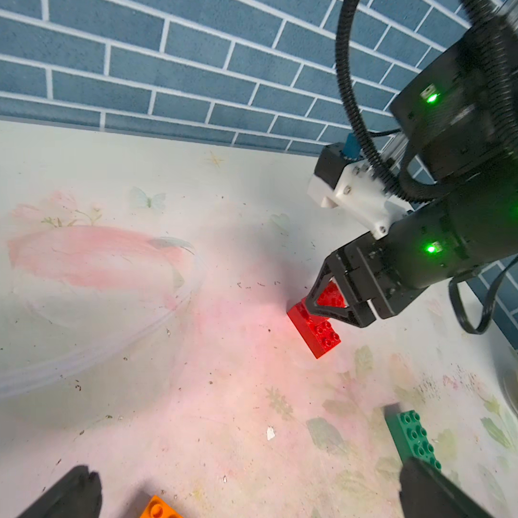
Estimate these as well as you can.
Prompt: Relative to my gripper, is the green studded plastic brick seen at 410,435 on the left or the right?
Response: Right

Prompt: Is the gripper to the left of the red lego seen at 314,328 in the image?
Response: Yes

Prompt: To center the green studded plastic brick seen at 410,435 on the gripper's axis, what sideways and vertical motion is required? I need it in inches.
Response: Right: 6.9 inches / down: 8.1 inches

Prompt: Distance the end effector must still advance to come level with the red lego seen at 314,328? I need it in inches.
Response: 9.7 inches

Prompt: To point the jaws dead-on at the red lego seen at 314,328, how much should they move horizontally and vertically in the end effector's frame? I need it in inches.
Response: Right: 3.0 inches / down: 4.7 inches

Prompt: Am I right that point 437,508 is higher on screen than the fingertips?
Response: No

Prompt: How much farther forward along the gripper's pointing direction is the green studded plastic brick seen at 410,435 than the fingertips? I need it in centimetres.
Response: 17.9 centimetres

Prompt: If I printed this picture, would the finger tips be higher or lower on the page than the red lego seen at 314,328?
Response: Lower

